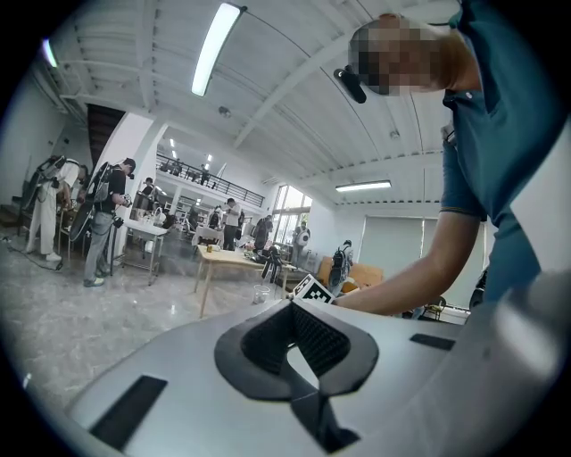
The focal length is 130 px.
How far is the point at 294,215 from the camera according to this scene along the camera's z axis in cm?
508.1

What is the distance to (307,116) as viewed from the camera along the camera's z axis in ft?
5.031

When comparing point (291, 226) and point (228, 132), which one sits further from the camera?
point (291, 226)

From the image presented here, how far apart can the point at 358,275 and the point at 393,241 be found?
52.05 inches

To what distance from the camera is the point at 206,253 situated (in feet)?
4.559

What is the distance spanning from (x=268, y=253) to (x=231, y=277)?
5.014ft

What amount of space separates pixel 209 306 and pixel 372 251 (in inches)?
156.79

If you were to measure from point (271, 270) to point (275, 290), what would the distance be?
4.493ft

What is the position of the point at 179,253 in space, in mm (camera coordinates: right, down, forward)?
(-2263, 506, 2409)

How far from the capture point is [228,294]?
2.083 metres

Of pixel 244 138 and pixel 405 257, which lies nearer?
pixel 244 138

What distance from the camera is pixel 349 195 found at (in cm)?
357.1

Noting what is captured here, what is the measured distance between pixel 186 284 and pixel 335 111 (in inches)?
130.77

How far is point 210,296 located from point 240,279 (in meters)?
1.064

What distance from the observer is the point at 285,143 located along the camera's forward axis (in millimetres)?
2201

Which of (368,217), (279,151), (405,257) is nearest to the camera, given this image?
(279,151)

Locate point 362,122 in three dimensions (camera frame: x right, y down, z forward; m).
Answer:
(0.997, -1.397, 1.354)

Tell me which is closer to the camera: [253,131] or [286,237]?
[253,131]

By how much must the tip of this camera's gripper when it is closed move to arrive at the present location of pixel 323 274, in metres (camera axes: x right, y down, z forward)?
(1.136, 1.350, 3.875)

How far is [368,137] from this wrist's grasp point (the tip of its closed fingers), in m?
2.320

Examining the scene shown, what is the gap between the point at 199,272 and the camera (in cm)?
174.2

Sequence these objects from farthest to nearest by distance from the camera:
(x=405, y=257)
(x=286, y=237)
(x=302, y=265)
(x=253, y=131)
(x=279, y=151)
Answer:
(x=286, y=237) → (x=302, y=265) → (x=405, y=257) → (x=279, y=151) → (x=253, y=131)

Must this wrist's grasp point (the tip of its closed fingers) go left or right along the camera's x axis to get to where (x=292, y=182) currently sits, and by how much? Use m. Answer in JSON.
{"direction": "right", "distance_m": 0.135}

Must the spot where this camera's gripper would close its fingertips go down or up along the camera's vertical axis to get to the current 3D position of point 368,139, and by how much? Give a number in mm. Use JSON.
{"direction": "up", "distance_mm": 1369}

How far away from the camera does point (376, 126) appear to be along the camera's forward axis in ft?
4.317

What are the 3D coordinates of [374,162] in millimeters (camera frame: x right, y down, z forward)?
(1532, -1162, 1976)

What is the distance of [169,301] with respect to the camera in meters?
1.230
